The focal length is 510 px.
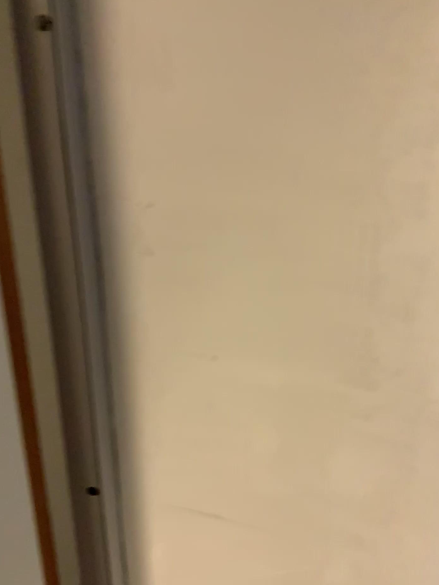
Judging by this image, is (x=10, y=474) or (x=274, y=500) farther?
(x=274, y=500)

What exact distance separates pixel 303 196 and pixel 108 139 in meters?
0.22

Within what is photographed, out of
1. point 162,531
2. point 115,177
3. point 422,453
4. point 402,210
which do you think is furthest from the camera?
point 162,531

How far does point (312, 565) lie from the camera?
663 mm

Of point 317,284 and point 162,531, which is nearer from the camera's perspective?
point 317,284

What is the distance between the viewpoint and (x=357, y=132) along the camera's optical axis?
49 cm

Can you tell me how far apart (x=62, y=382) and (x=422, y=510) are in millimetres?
450

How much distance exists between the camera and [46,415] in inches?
33.2

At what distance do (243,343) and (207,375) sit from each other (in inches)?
2.4

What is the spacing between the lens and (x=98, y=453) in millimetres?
633

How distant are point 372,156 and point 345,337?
0.63 ft

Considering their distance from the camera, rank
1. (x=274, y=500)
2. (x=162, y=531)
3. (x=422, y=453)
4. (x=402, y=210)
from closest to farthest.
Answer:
(x=402, y=210) < (x=422, y=453) < (x=274, y=500) < (x=162, y=531)

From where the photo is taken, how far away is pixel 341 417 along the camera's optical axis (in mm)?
590

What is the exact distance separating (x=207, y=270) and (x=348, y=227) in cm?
16

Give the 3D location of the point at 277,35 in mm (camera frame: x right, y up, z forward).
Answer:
(55, 247, 483)

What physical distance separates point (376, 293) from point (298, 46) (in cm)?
26

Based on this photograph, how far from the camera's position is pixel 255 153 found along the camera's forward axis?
52 centimetres

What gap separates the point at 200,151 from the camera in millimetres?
529

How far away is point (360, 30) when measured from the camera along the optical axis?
0.47m

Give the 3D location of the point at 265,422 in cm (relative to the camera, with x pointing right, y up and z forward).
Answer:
(5, -16, 61)

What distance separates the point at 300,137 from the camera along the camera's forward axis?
506mm

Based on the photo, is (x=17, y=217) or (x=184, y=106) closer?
(x=184, y=106)

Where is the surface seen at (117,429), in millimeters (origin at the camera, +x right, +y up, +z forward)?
(-129, -173, 639)
